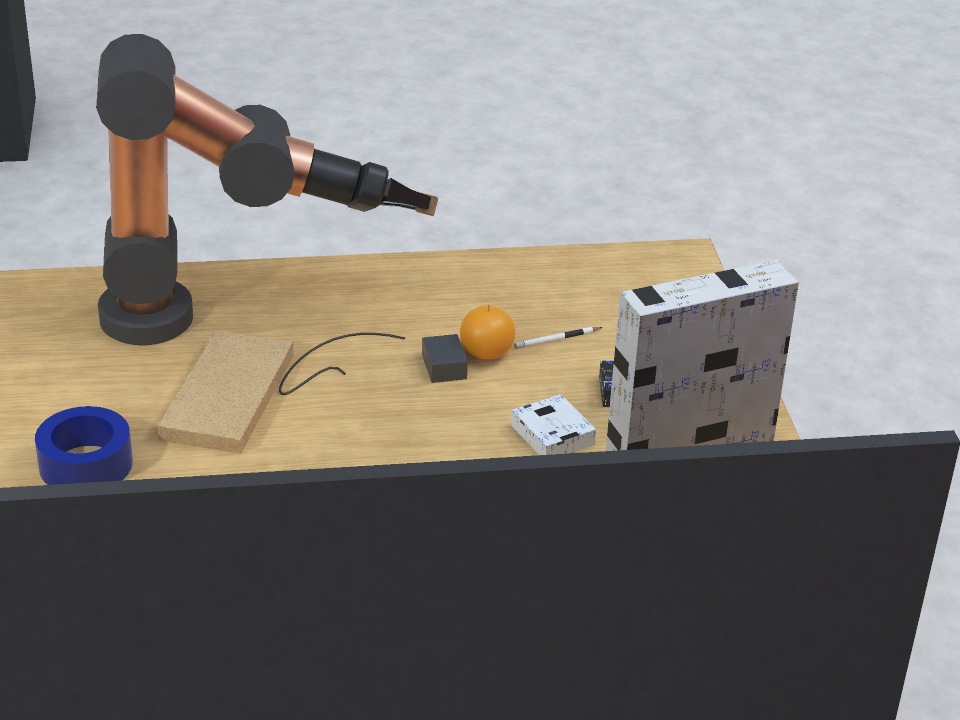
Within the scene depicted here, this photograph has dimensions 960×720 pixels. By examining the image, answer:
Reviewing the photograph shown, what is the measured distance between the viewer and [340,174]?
2435 millimetres

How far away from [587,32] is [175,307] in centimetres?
253.1

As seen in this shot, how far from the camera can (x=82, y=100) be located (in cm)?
441.1

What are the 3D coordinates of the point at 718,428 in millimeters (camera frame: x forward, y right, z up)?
(2248, 293, -84)

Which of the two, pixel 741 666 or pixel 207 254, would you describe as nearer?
pixel 741 666

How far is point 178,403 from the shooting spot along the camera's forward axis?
7.708 ft

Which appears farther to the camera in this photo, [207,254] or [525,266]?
[207,254]

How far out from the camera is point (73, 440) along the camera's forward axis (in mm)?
2298

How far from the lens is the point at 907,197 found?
4158 mm

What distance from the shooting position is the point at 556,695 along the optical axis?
6.562ft

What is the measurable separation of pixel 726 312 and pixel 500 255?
628 mm

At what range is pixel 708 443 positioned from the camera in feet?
7.402

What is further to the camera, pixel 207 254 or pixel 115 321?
pixel 207 254

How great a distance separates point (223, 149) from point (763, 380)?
75.6 centimetres

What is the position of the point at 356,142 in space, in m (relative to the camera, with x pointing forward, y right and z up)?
(4.285, -0.289, 0.509)

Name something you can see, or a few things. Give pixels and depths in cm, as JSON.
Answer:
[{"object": "pen", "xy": [555, 337], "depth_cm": 252.6}]

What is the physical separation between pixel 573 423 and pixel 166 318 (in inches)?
22.88

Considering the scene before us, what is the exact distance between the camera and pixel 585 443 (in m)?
2.333
